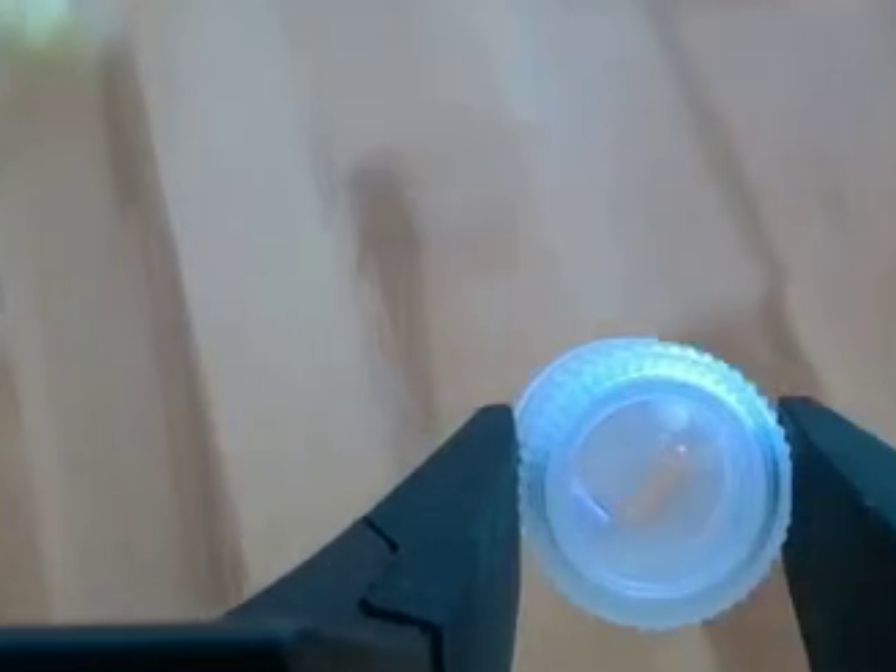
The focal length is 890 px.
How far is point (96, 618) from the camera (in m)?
0.19
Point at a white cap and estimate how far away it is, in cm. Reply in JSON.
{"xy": [654, 460], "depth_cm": 9.7}
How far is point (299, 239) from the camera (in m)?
0.21
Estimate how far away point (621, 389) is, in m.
0.10
